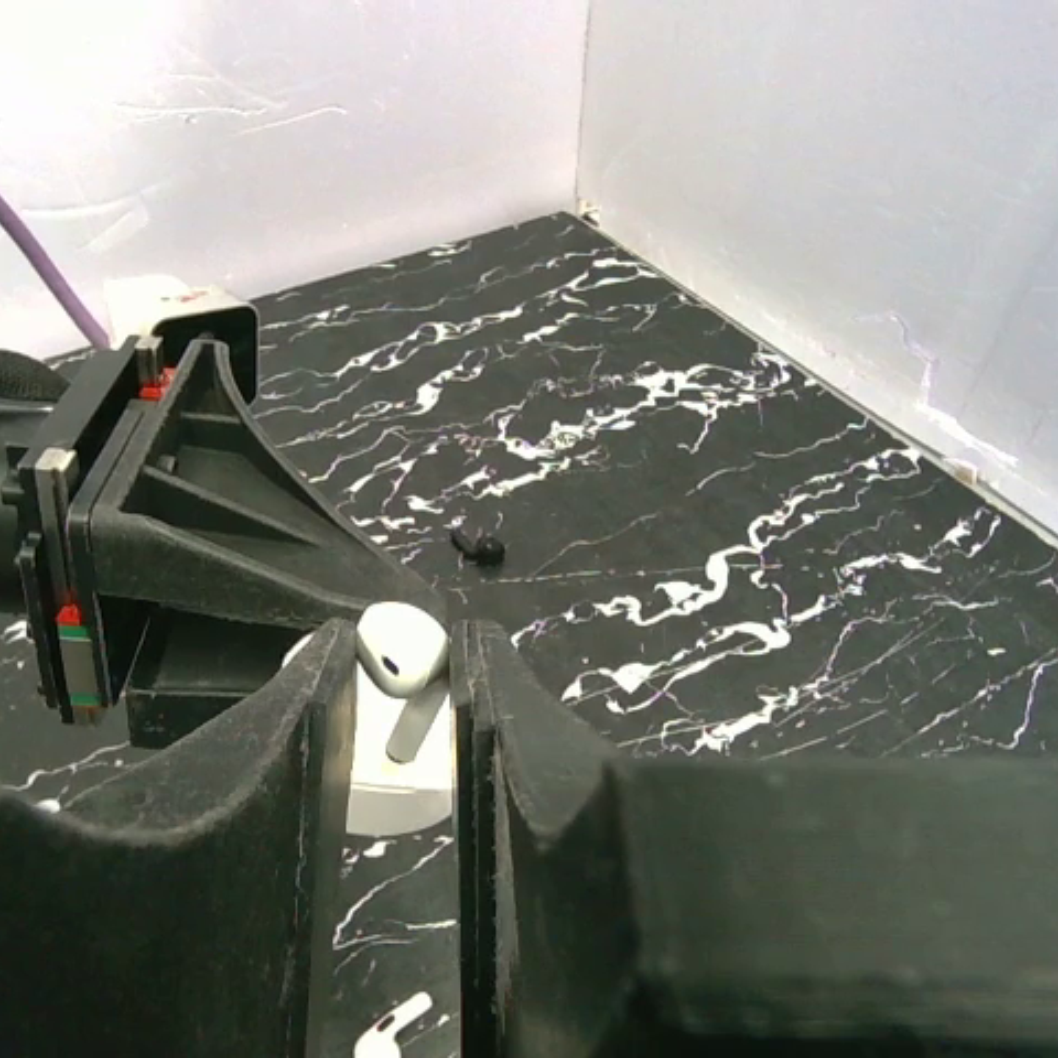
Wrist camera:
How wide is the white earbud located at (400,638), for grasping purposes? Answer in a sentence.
The width across the white earbud located at (400,638) works out to 0.6 inches.
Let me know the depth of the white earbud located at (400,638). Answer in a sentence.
Along the camera's viewing axis, the white earbud located at (400,638) is 5.7 inches out.
